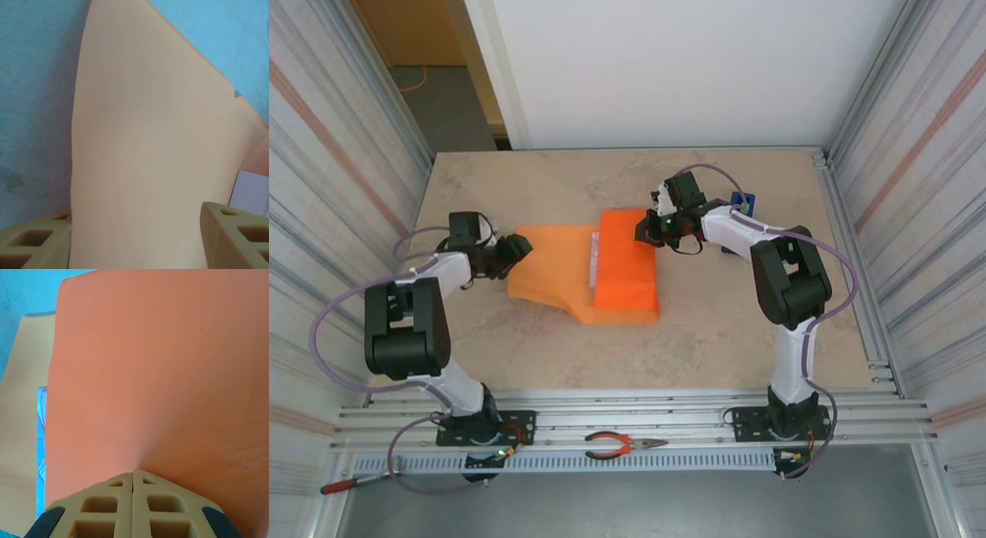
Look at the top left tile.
Input: So which is further, the paper near (143, 140) or point (71, 97)?
Output: The paper near (143, 140)
Input: Which one is closer up, point (185, 32) or point (123, 119)?
Output: Point (123, 119)
Input: Relative to the camera, is point (215, 10) farther off than point (153, 14)? Yes or no?
Output: Yes
Input: depth of point (88, 196)
No need to be exact.
Output: About 0.13 m
Input: Estimate the camera's range to point (68, 176). No need to be exact.
Output: About 0.12 m
Input: Calculate the distance from the paper near (143, 140) to point (123, 119). No need to be exact.
Output: About 0.02 m
